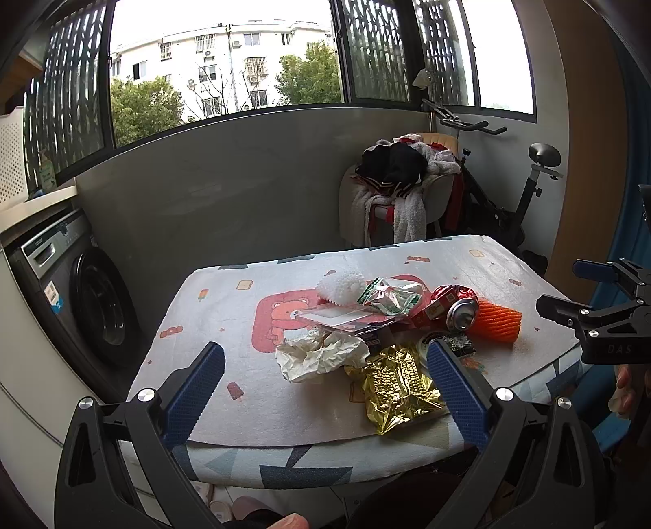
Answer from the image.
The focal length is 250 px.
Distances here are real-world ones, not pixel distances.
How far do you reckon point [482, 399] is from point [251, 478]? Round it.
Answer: 12 inches
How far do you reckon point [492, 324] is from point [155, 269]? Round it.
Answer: 53 inches
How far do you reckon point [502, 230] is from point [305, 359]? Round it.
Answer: 54 inches
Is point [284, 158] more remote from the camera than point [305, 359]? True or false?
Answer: true
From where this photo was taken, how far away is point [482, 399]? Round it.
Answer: 3 inches
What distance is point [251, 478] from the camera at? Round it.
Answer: 9 inches
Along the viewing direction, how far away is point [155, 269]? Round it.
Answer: 42 inches
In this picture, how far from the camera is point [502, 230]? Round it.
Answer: 46 inches
